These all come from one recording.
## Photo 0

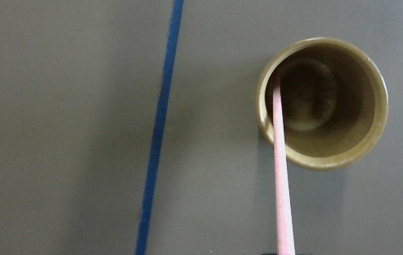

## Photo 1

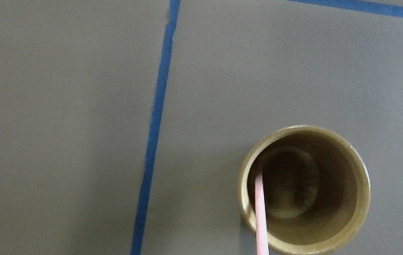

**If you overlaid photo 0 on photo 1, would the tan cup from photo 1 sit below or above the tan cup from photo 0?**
below

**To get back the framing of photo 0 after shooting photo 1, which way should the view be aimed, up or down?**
down

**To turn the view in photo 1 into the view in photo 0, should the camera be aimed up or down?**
down

